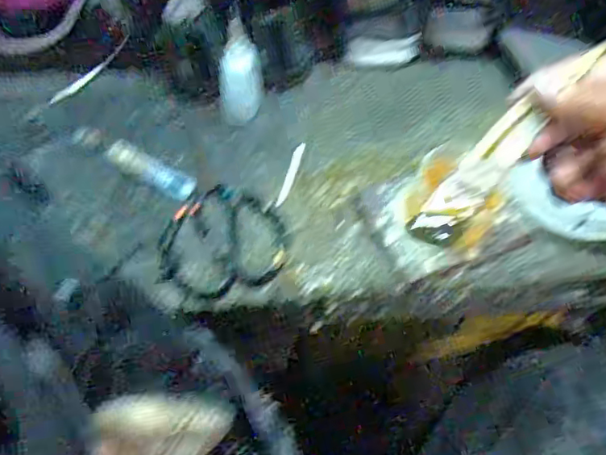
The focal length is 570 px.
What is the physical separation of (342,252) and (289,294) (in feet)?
0.174

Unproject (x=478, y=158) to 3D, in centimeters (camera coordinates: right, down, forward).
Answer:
(8.5, -3.3, 27.3)

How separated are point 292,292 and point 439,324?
0.395 ft

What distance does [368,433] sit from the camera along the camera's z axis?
426mm

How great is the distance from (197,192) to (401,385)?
0.232 metres

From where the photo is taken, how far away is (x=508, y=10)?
553 mm

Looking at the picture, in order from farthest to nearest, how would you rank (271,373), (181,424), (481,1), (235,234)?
(481,1) > (235,234) > (271,373) > (181,424)

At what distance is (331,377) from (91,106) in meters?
0.345

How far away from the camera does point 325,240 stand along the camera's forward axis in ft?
1.491

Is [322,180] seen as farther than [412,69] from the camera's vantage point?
No

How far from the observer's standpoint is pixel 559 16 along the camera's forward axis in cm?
53.3

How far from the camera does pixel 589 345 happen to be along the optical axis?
0.435 metres

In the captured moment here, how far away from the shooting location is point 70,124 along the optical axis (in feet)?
1.733

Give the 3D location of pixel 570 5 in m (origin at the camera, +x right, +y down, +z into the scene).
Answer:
(0.248, -0.206, 0.524)

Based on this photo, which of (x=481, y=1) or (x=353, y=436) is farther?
(x=481, y=1)

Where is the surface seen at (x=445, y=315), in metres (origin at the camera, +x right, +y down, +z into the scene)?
(0.113, 0.069, 0.449)

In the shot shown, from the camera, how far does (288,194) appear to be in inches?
19.22

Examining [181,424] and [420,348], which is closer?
[181,424]

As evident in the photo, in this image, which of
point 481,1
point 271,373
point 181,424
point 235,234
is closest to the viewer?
point 181,424

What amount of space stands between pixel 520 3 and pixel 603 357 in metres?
0.335

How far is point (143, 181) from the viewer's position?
1.623 feet

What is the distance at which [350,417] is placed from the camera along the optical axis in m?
0.426

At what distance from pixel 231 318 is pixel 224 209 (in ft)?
0.333
